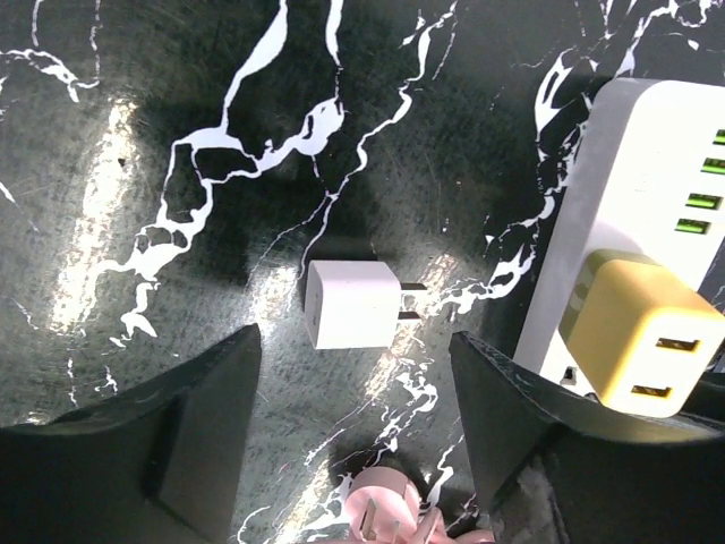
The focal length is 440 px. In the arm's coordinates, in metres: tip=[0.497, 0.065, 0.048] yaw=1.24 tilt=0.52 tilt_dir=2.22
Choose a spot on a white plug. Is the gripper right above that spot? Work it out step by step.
White plug: at (354, 297)
Spot straight below the gripper: (353, 324)
Gap right in the image ≈ 0.001 m
Gap up in the image ≈ 0.011 m
Image right, in the arm's axes = (cos(yaw), sin(yaw)) = (cos(1.24), sin(1.24)) = (0.325, 0.946)
Image up, in the arm's axes = (-sin(yaw), cos(yaw)) = (-0.946, 0.325)
Move = gap right × image right + gap up × image up = 0.001 × (0.325, 0.946) + 0.011 × (-0.946, 0.325) = (-0.010, 0.005) m
Target = tip + move = (0.497, 0.065) + (-0.010, 0.005) = (0.487, 0.070) m
Distance to move = √((-0.010)² + 0.005²) = 0.011 m
Lined up (within 0.02 m)? 0.011 < 0.02, so yes
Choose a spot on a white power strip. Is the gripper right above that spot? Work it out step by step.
White power strip: at (650, 136)
Spot straight below the gripper: (353, 324)
Gap right in the image ≈ 0.103 m
Gap up in the image ≈ 0.062 m
Image right, in the arm's axes = (cos(yaw), sin(yaw)) = (cos(1.24), sin(1.24)) = (0.325, 0.946)
Image up, in the arm's axes = (-sin(yaw), cos(yaw)) = (-0.946, 0.325)
Move = gap right × image right + gap up × image up = 0.103 × (0.325, 0.946) + 0.062 × (-0.946, 0.325) = (-0.025, 0.118) m
Target = tip + move = (0.497, 0.065) + (-0.025, 0.118) = (0.472, 0.183) m
Distance to move = √((-0.025)² + 0.118²) = 0.121 m
Lined up (within 0.02 m)? 0.121 ≥ 0.02, so no
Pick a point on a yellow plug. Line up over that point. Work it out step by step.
Yellow plug: at (642, 337)
Spot straight below the gripper: (353, 324)
Gap right in the image ≈ 0.074 m
Gap up in the image ≈ 0.012 m (as if seen from straight overhead; perspective puts the point's pixel below the landing spot)
Image right, in the arm's axes = (cos(yaw), sin(yaw)) = (cos(1.24), sin(1.24)) = (0.325, 0.946)
Image up, in the arm's axes = (-sin(yaw), cos(yaw)) = (-0.946, 0.325)
Move = gap right × image right + gap up × image up = 0.074 × (0.325, 0.946) + 0.012 × (-0.946, 0.325) = (0.013, 0.074) m
Target = tip + move = (0.497, 0.065) + (0.013, 0.074) = (0.510, 0.139) m
Distance to move = √(0.013² + 0.074²) = 0.075 m
Lined up to begin with (within 0.02 m)? 0.075 ≥ 0.02, so no
